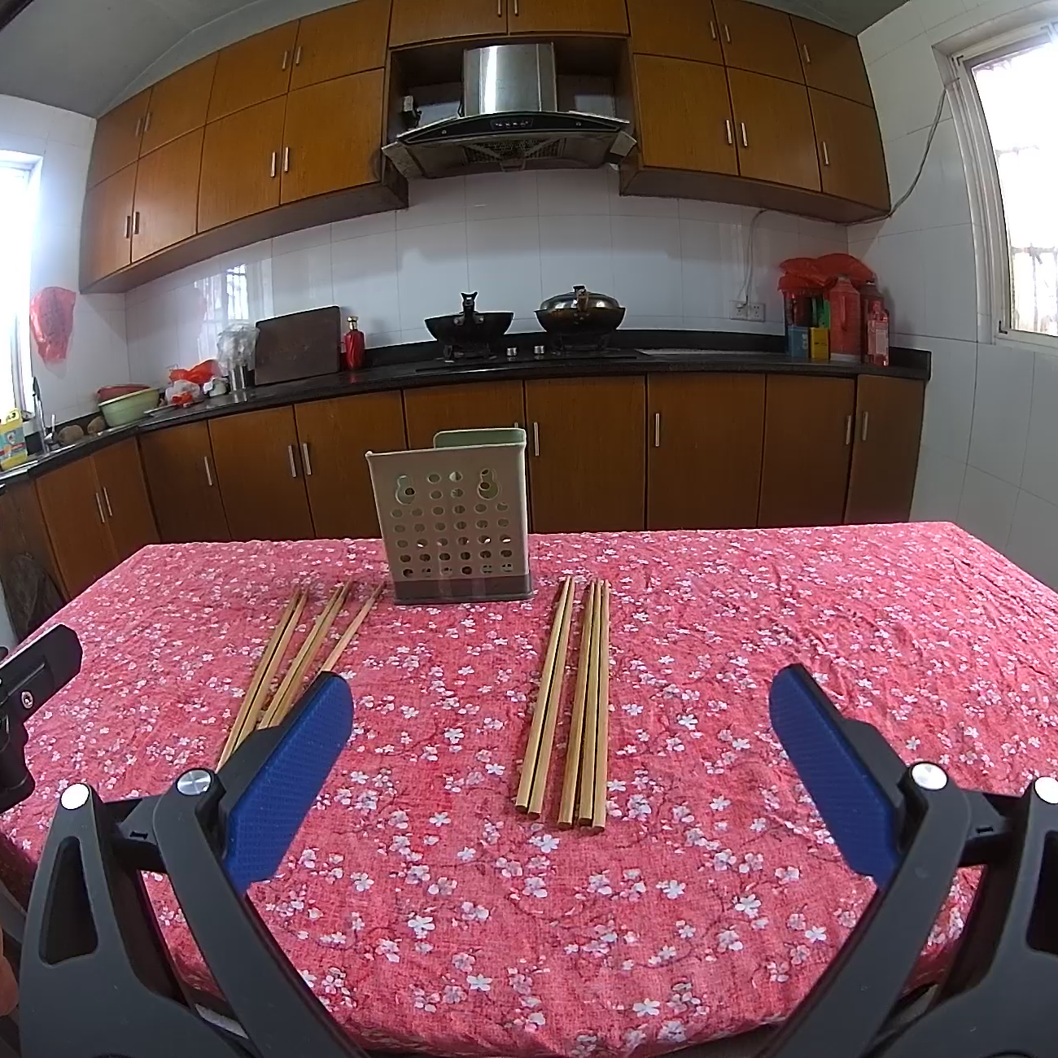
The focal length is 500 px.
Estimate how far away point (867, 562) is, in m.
0.50
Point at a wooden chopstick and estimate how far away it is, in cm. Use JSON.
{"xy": [565, 585], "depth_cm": 47.1}
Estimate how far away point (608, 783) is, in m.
0.26
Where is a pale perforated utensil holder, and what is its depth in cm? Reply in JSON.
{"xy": [452, 501], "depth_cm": 41.9}
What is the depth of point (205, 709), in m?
0.30
